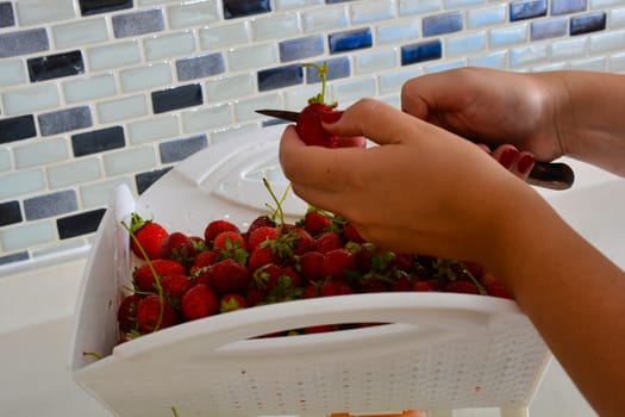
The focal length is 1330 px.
what depth is the strawberry at x=314, y=116 at
around 84cm
Less than 40cm from the camera: is that where the knife is? True or false?
false
what's the real distance the knife at x=537, y=173 to the dark navy tile at x=55, y=66
around 50cm
What is the distance between the red strawberry at x=160, y=268 and the point at x=436, y=162, measured point to point?
around 23cm
